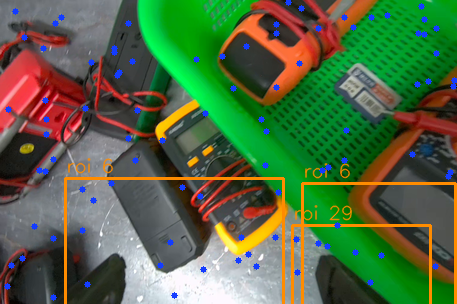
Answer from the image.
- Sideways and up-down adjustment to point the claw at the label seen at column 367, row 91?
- 14.2 centimetres to the right; 4.6 centimetres up.
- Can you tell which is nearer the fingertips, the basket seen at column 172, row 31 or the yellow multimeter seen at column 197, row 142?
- The yellow multimeter.
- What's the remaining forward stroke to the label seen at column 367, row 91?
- 14.4 centimetres.
